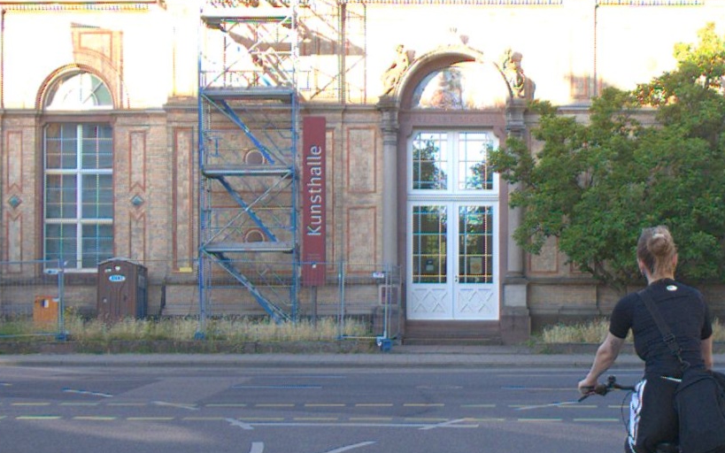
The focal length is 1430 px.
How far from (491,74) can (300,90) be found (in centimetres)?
544

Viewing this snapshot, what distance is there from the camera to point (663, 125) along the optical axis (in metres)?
40.5

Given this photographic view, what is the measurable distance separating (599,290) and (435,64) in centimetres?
773

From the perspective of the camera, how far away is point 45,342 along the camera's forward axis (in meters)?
36.8

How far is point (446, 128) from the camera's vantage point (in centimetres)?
4119

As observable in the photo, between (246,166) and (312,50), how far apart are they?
3.65 metres

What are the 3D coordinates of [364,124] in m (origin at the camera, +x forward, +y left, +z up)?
(41.11, -0.08, 2.77)

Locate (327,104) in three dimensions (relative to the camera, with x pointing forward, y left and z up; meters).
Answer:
(41.11, 0.96, 3.30)

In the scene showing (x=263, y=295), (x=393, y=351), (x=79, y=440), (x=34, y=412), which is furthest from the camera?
(x=263, y=295)

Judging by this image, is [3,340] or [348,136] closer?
[3,340]

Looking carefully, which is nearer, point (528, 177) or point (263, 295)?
point (528, 177)

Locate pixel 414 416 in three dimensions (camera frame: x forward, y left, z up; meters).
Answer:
(18.22, -0.66, -2.32)

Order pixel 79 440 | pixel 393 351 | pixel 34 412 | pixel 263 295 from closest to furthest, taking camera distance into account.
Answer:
1. pixel 79 440
2. pixel 34 412
3. pixel 393 351
4. pixel 263 295

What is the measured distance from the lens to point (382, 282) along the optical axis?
40265 mm

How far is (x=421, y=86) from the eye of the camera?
135 feet

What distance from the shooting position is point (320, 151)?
37756mm

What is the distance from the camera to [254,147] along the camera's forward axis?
41332 mm

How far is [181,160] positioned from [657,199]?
45.4ft

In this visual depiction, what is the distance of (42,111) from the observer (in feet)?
141

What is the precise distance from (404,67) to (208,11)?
5801 mm

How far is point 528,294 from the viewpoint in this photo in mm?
40327

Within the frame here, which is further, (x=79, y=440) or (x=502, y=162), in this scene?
(x=502, y=162)

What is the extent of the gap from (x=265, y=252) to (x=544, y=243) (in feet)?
26.2
